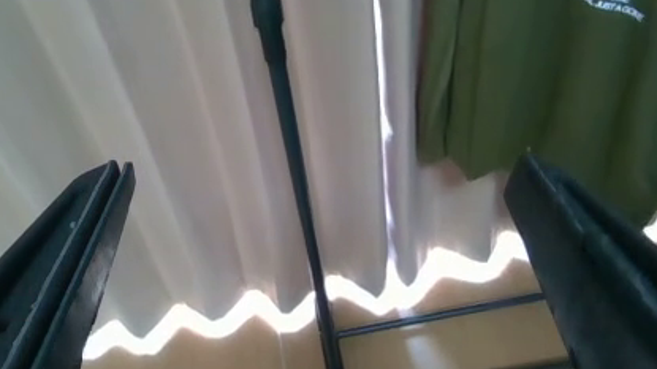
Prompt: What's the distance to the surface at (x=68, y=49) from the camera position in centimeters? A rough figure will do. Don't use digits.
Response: sixty-nine centimetres

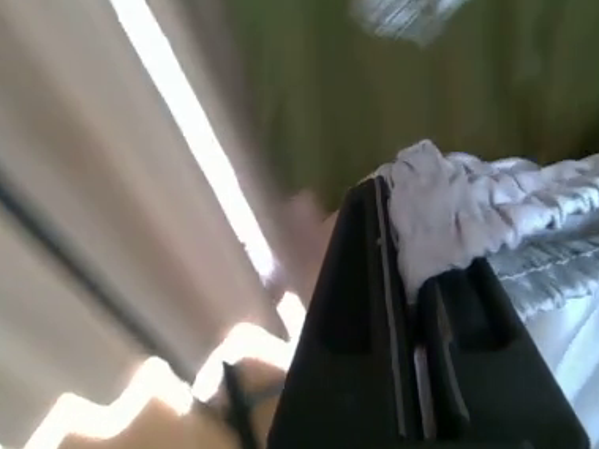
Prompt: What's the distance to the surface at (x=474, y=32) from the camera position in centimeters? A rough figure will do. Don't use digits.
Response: thirty-eight centimetres

